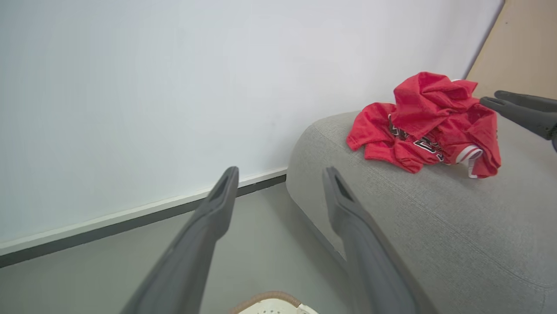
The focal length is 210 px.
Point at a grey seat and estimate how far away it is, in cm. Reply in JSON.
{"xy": [468, 227], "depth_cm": 31.4}
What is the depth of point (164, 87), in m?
0.438
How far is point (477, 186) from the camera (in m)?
0.363
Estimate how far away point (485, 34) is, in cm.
110.0
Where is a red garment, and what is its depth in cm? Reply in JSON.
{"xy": [441, 129], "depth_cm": 36.1}
